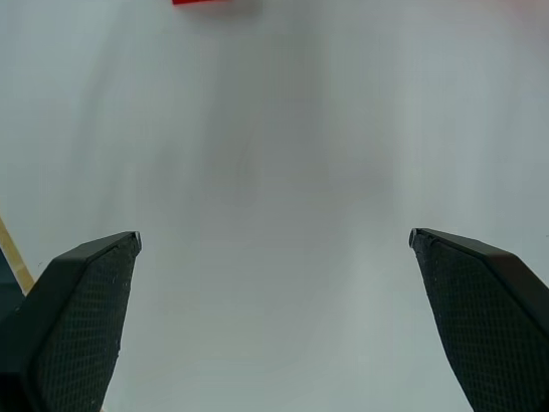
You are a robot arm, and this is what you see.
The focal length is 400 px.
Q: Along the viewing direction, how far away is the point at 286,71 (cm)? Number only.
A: 19.2
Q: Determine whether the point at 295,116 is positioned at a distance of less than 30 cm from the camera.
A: Yes.
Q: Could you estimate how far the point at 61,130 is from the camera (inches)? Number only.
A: 7.4
